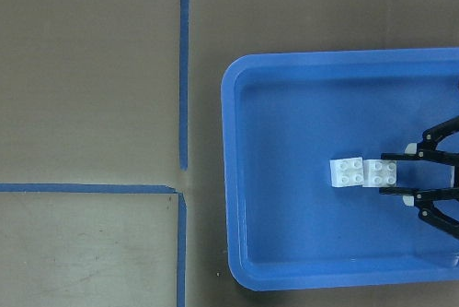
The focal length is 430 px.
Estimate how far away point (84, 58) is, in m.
0.497
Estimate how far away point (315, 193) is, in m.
0.515
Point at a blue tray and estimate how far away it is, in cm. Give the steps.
Location: (301, 110)
Endpoints: (357, 52), (364, 284)
Span in the image = sqrt((364 - 357)**2 + (284 - 52)**2) = 232 px
Actual span ~ 26.3 cm
Depth = focal length * actual span / span in the image = 430 * 26.3 / 232 = 48.7 cm
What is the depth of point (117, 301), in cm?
51.7
